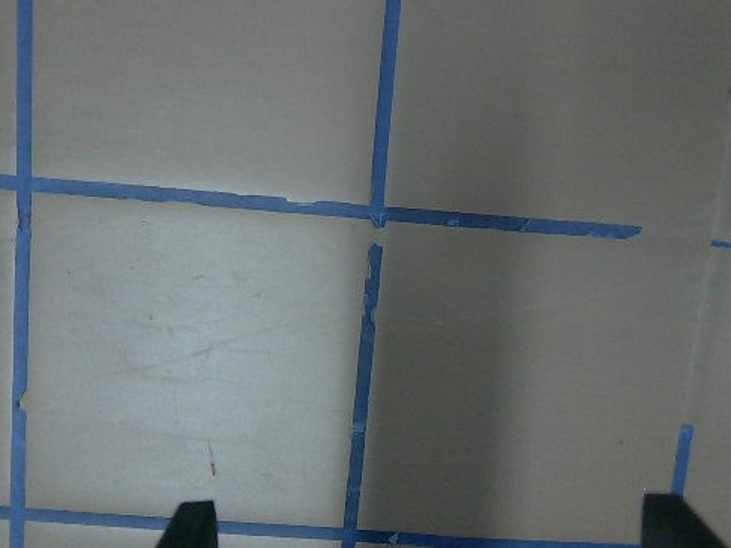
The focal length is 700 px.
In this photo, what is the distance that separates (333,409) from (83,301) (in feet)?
0.627

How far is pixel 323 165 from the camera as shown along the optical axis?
1.558ft

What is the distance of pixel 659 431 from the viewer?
51.2cm

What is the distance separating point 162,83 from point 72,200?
0.101 m

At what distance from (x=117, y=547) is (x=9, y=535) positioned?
7.8cm

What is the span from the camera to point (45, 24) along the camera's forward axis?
45.6 centimetres

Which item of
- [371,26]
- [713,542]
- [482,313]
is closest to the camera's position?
[713,542]

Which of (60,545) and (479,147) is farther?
(60,545)

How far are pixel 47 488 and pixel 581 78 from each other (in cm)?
47.6

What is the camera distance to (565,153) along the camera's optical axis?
47.8 centimetres

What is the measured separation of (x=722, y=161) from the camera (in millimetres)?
481

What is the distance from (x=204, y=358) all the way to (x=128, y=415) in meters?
0.069

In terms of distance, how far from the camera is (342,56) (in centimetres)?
46.3

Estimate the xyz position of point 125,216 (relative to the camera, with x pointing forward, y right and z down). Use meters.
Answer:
(0.477, -0.164, -0.039)

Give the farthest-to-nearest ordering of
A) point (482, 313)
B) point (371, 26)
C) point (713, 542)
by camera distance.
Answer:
point (482, 313) > point (371, 26) > point (713, 542)

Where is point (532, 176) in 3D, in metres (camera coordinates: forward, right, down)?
(0.480, 0.115, -0.068)

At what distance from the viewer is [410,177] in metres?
0.478

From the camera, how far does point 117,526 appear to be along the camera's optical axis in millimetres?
514

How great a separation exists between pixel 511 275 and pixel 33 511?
0.385 metres

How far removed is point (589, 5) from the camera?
462 millimetres

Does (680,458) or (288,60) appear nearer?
(288,60)

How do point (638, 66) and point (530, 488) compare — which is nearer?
point (638, 66)

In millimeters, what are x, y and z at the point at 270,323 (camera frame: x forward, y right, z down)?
(492, -67, 35)
